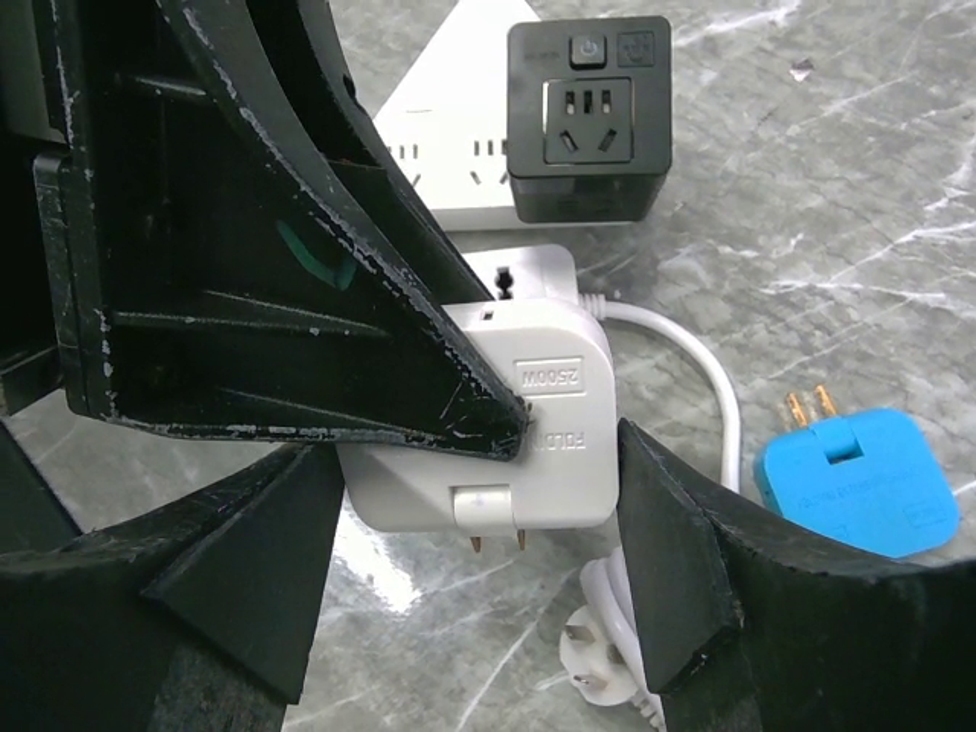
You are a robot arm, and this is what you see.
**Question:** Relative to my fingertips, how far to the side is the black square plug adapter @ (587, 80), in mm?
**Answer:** Right by 36 millimeters.

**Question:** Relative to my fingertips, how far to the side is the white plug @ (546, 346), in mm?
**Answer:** Right by 15 millimeters.

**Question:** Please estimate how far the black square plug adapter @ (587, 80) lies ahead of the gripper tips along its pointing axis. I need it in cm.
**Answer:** 13.3 centimeters.

